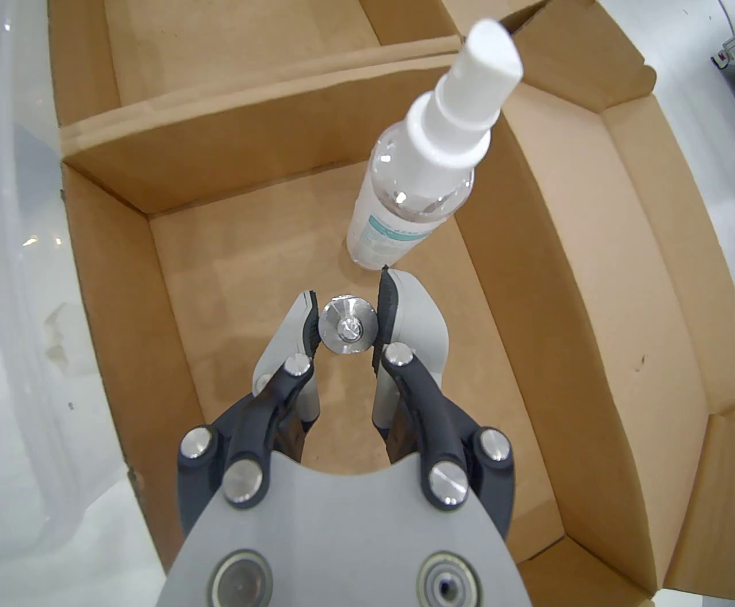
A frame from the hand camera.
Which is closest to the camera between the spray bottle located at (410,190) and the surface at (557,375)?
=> the spray bottle located at (410,190)
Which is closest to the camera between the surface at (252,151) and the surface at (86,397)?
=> the surface at (86,397)
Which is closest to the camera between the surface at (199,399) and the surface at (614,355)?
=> the surface at (614,355)
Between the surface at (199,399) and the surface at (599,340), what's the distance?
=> 22.8 cm
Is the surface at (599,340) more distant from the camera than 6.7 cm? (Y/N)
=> Y
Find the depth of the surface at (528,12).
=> 12.8 cm
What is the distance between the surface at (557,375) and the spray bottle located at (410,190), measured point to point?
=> 14.9 cm
